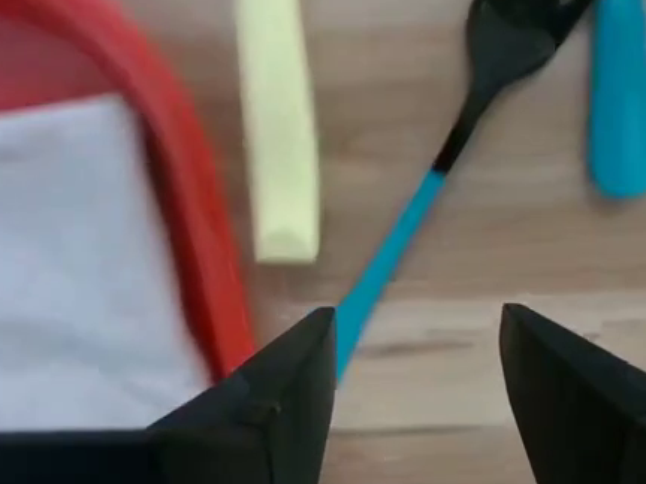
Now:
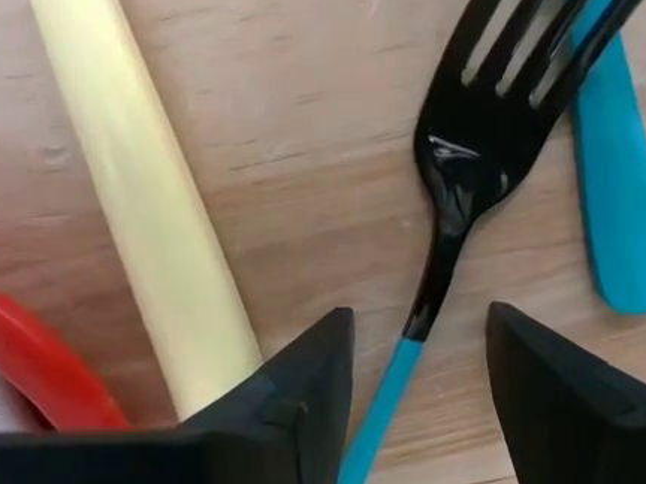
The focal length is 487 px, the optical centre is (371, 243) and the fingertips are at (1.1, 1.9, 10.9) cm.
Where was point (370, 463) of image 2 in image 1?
[377, 295]
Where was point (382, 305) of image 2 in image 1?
[415, 148]
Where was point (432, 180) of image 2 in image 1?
[474, 50]
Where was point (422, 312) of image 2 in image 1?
[441, 164]
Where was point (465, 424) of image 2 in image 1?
[465, 274]
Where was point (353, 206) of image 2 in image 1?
[411, 62]
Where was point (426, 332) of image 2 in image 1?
[443, 177]
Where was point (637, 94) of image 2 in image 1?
out of view
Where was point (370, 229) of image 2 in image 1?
[420, 83]
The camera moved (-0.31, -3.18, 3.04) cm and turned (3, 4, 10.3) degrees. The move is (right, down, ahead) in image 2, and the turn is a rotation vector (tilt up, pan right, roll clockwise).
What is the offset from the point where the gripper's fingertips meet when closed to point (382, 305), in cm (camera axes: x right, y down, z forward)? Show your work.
In image 1: (415, 148)
Lens distortion: small
With the camera's turn undone = (415, 148) rotated by (-3, -4, -10.3) degrees = (366, 171)
Parallax in y = 171 − 305 = -134 px
Pixels from centre = 171 − 243 = -72 px
Depth = (focal length × move down − pixels from centre × move ahead) ÷ parallax = (487 × (-3.18) − (-72) × 3.04) ÷ (-134) = (-1548.66 − (-218.88)) ÷ (-134) = -1329.78 ÷ (-134) = 9.9 cm
Right of the camera = (x − centre x) × depth ÷ focal length = (382 − 371) × 9.9 ÷ 487 = 0.2 cm
Down from the camera = (y − centre y) × depth ÷ focal length = (305 − 243) × 9.9 ÷ 487 = 1.3 cm
From the fingertips = (right, down, depth) − fingertips = (0.2, 1.3, 9.9) − (1.1, 1.9, 10.9) = (-0.9, -0.6, -1.0) cm
Between the fingers? yes
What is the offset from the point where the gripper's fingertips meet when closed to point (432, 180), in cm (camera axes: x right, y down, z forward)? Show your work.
In image 1: (474, 50)
Lens distortion: small
With the camera's turn undone = (474, 50) rotated by (-3, -4, -10.3) degrees = (405, 69)
Parallax in y = 69 − 180 = -111 px
Pixels from centre = 69 − 243 = -174 px
Depth = (focal length × move down − pixels from centre × move ahead) ÷ parallax = (487 × (-3.18) − (-174) × 3.04) ÷ (-111) = (-1548.66 − (-528.96)) ÷ (-111) = -1019.7 ÷ (-111) = 9.2 cm
Right of the camera = (x − centre x) × depth ÷ focal length = (432 − 371) × 9.2 ÷ 487 = 1.2 cm
Down from the camera = (y − centre y) × depth ÷ focal length = (180 − 243) × 9.2 ÷ 487 = -1.2 cm
From the fingertips = (right, down, depth) − fingertips = (1.2, -1.2, 9.2) − (1.1, 1.9, 10.9) = (0.1, -3.1, -1.7) cm
Between the fingers? no
